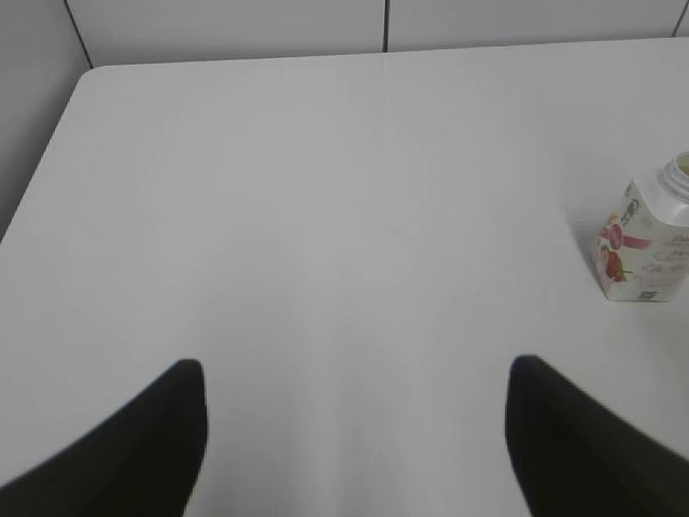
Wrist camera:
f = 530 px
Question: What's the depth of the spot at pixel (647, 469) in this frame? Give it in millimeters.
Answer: ~76mm

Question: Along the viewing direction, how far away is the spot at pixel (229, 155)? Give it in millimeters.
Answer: ~562mm

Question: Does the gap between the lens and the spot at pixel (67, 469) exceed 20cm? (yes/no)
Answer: No

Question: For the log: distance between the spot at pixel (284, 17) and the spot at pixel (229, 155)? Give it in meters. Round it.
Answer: ~0.22m

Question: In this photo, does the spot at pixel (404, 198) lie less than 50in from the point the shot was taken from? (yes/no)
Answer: Yes

